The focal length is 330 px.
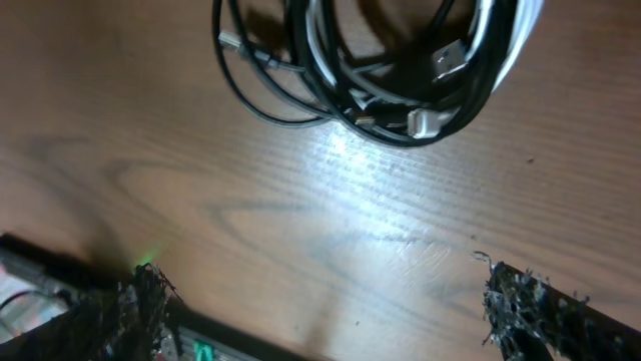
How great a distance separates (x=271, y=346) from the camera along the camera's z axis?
0.361m

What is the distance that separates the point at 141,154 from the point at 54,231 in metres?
0.243

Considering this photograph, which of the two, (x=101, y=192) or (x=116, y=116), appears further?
(x=101, y=192)

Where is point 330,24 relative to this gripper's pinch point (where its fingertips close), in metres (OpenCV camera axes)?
(0.006, -0.107, 0.056)

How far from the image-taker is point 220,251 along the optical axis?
31.0 centimetres

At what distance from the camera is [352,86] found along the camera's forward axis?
0.535 feet

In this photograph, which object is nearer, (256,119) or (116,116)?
(256,119)

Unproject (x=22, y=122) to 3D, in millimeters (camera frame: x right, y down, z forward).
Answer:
(-295, -56, 322)

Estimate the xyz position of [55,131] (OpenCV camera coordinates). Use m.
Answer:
(-0.252, -0.045, 0.310)

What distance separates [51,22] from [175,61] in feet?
0.370

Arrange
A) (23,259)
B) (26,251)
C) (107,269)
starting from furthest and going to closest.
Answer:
(26,251)
(23,259)
(107,269)

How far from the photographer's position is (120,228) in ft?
1.163

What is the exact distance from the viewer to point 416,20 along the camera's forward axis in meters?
0.162

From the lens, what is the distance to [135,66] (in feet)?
0.781

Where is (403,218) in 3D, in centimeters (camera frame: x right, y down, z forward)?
(5.8, 2.7, 22.2)

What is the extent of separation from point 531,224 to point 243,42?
0.198 m

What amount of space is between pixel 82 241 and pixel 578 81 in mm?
500

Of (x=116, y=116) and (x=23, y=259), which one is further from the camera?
(x=23, y=259)

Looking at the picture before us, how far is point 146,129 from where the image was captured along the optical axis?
266mm

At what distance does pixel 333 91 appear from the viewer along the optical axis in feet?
0.536

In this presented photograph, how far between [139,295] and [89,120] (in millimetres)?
267

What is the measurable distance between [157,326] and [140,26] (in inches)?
8.15

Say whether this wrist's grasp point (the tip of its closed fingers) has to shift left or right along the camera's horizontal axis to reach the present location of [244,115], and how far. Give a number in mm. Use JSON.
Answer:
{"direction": "left", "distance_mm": 50}

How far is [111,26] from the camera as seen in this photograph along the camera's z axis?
0.747ft

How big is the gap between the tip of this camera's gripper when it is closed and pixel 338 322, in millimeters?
229

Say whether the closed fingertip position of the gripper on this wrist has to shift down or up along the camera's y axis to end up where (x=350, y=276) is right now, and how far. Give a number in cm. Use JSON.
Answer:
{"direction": "down", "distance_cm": 4.5}

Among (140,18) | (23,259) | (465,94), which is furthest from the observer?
(23,259)
